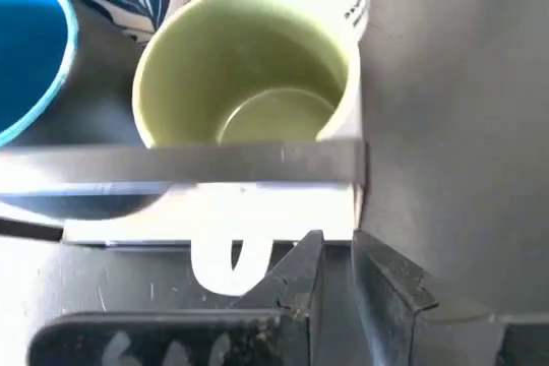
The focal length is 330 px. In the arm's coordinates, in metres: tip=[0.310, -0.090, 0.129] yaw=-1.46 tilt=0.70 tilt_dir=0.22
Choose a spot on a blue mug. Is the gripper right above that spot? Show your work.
Blue mug: pixel (20, 72)
Going straight down, the gripper lands at: (341, 276)
Error right in the picture ≈ -0.151 m
Error up in the picture ≈ 0.088 m
Picture right, in the arm's axes = (cos(yaw), sin(yaw)) = (cos(-1.46), sin(-1.46)) = (0.111, -0.994)
Picture up, in the arm's axes = (-sin(yaw), cos(yaw)) = (0.994, 0.111)
Move = error right × picture right + error up × picture up = -0.151 × (0.111, -0.994) + 0.088 × (0.994, 0.111) = (0.071, 0.160) m
Goal = tip + move = (0.310, -0.090) + (0.071, 0.160) = (0.381, 0.070) m
Length of the move = √(0.071² + 0.160²) = 0.175 m
Lined up (within 0.02 m)? 0.175 ≥ 0.02, so no
